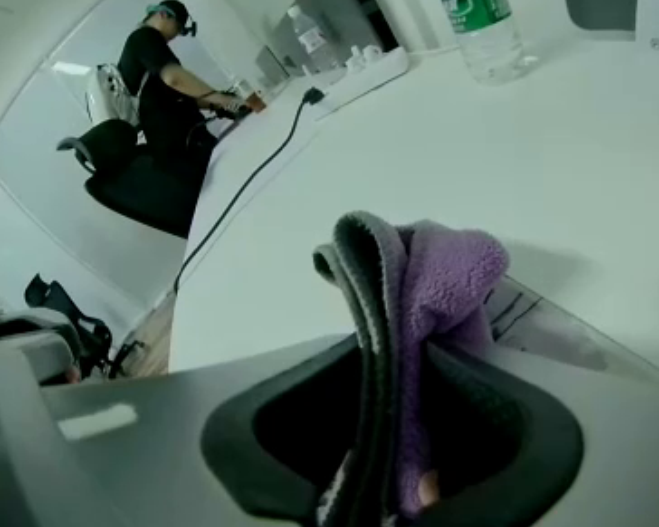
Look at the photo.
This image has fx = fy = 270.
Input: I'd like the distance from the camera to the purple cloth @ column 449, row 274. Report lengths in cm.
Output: 9.3 cm
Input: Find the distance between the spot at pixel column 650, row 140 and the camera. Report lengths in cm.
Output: 8.2 cm
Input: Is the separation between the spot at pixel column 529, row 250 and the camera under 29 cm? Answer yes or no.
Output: yes
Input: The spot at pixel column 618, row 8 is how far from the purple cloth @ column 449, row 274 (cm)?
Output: 30.5 cm
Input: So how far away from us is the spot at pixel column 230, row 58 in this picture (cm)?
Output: 200.7 cm
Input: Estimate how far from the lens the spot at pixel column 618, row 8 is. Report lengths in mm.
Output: 84 mm
